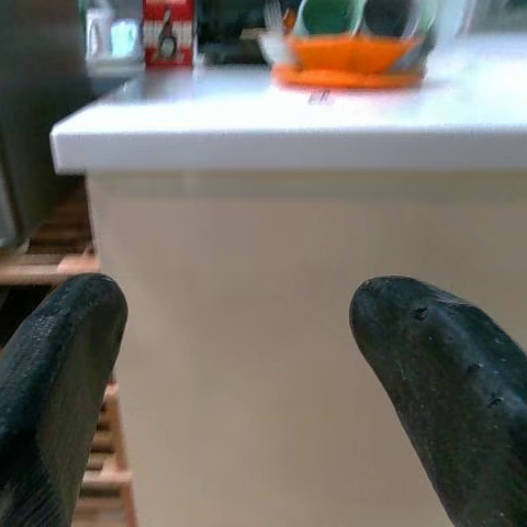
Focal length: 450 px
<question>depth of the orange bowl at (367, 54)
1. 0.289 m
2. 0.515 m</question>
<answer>2.</answer>
